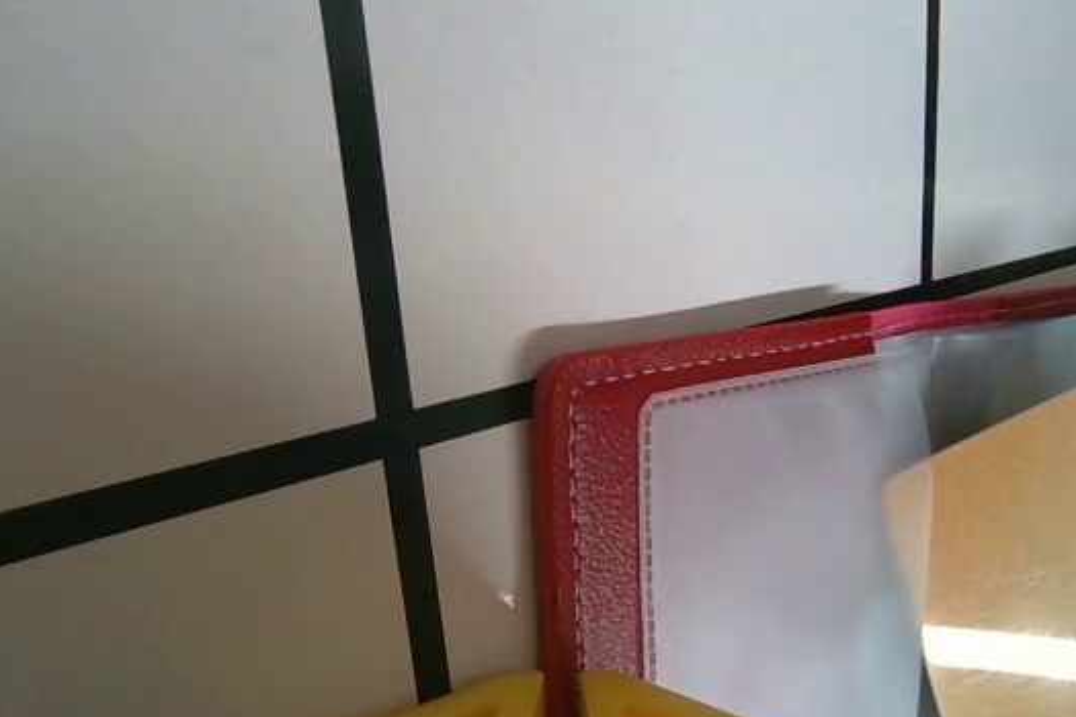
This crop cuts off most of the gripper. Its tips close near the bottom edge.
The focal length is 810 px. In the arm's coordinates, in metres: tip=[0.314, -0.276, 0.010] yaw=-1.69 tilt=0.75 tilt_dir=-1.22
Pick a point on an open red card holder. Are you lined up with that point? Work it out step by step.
Open red card holder: pixel (589, 531)
Where the gripper would land, going straight down: (548, 699)
Gap right in the picture ≈ 0.000 m
Gap up in the picture ≈ 0.022 m
Picture right, in the arm's axes = (cos(yaw), sin(yaw)) = (cos(-1.69), sin(-1.69)) = (-0.119, -0.993)
Picture up, in the arm's axes = (-sin(yaw), cos(yaw)) = (0.993, -0.119)
Move = gap right × picture right + gap up × picture up = 0.000 × (-0.119, -0.993) + 0.022 × (0.993, -0.119) = (0.022, -0.003) m
Goal = tip + move = (0.314, -0.276) + (0.022, -0.003) = (0.336, -0.279) m
Length of the move = √(0.022² + (-0.003)²) = 0.022 m
Lined up (within 0.02 m)? 0.022 ≥ 0.02, so no
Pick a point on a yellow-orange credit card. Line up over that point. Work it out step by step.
Yellow-orange credit card: pixel (1025, 593)
Where the gripper would land, going straight down: (548, 699)
Gap right in the picture ≈ 0.084 m
Gap up in the picture ≈ -0.001 m
Picture right, in the arm's axes = (cos(yaw), sin(yaw)) = (cos(-1.69), sin(-1.69)) = (-0.119, -0.993)
Picture up, in the arm's axes = (-sin(yaw), cos(yaw)) = (0.993, -0.119)
Move = gap right × picture right + gap up × picture up = 0.084 × (-0.119, -0.993) + (-0.001) × (0.993, -0.119) = (-0.011, -0.083) m
Goal = tip + move = (0.314, -0.276) + (-0.011, -0.083) = (0.303, -0.359) m
Length of the move = √((-0.011)² + (-0.083)²) = 0.084 m
Lined up already (within 0.02 m)? 0.084 ≥ 0.02, so no
